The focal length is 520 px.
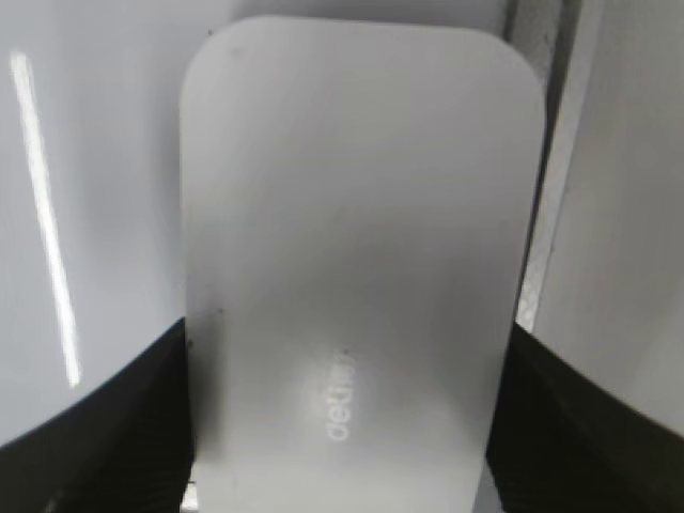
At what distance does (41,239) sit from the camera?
137 millimetres

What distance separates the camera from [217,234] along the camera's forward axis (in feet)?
0.300

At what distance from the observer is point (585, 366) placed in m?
0.146

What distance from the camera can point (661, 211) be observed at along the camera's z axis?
129mm

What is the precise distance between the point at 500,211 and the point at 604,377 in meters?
0.085

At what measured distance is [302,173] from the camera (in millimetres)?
88

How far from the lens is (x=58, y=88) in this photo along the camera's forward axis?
0.122 m

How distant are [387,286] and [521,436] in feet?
0.112

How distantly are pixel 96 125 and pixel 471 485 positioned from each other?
11.5 cm

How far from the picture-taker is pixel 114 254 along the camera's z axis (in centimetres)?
13.6

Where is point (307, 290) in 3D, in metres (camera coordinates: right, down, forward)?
(-0.007, 0.009, 0.093)

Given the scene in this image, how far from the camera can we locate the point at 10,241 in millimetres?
138

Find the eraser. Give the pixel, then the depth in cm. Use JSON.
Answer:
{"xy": [354, 245], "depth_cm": 9.1}

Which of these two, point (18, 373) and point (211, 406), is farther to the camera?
point (18, 373)

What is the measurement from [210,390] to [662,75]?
0.388ft

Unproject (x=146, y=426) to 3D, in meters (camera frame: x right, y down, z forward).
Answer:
(-0.031, 0.030, 0.083)

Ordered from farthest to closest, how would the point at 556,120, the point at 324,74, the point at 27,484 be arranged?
the point at 556,120, the point at 324,74, the point at 27,484

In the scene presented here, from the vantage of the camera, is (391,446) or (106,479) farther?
(391,446)
